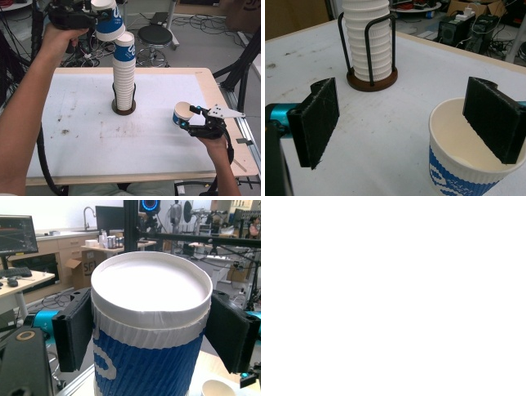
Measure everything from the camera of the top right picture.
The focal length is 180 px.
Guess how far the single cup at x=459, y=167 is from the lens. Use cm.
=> 13.1cm
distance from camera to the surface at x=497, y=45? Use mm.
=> 1839mm
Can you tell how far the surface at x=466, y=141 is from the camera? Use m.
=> 0.206m
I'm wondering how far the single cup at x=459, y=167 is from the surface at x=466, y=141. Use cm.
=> 8.2cm
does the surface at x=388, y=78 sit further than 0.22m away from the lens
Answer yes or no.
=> yes
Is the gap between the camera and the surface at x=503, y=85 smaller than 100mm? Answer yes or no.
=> no
